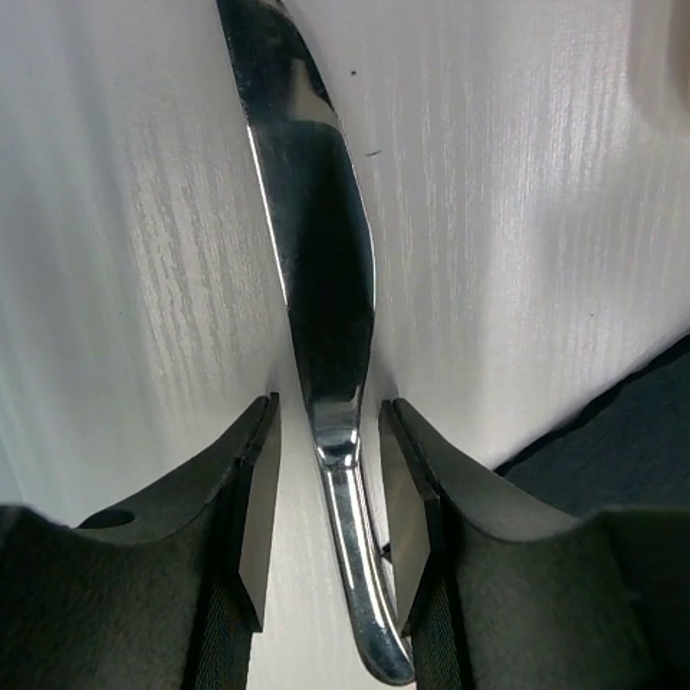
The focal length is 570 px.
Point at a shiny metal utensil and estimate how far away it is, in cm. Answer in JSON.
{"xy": [319, 229], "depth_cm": 12.6}
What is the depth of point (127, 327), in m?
0.143
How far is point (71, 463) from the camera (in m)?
0.165
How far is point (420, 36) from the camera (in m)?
0.110
